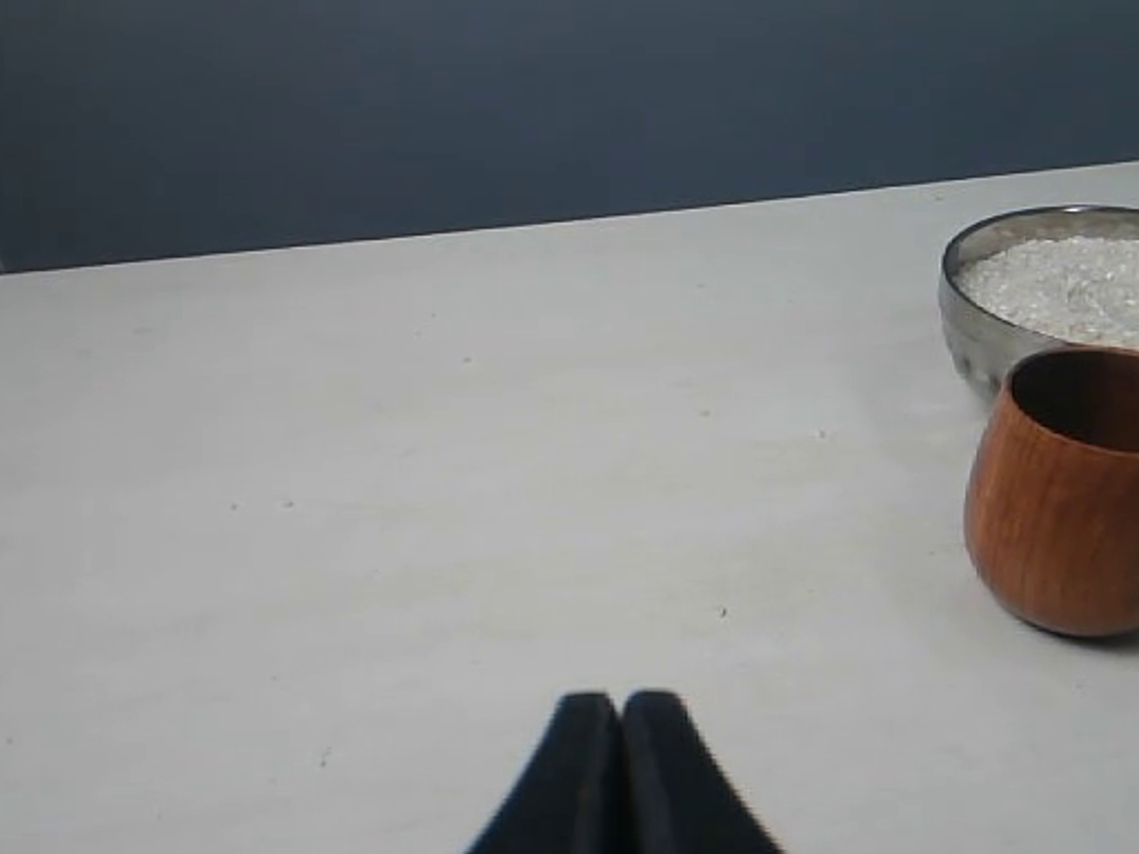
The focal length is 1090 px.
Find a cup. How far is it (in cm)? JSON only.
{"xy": [1102, 472], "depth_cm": 31.5}
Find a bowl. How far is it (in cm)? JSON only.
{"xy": [988, 345], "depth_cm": 41.6}
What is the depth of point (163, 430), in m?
0.487
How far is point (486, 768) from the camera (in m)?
0.325
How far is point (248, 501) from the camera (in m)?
0.440
